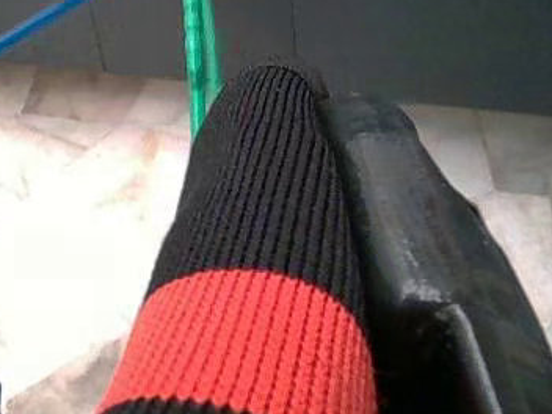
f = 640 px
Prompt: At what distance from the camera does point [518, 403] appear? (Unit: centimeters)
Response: About 8.1 cm

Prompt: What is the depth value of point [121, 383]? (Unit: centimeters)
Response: About 7.5 cm

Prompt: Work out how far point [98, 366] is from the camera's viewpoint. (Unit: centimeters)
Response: About 97.5 cm

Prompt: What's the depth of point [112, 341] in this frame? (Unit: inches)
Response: About 39.6 in

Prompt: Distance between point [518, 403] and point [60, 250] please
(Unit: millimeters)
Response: About 1149 mm

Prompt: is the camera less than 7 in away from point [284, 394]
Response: Yes

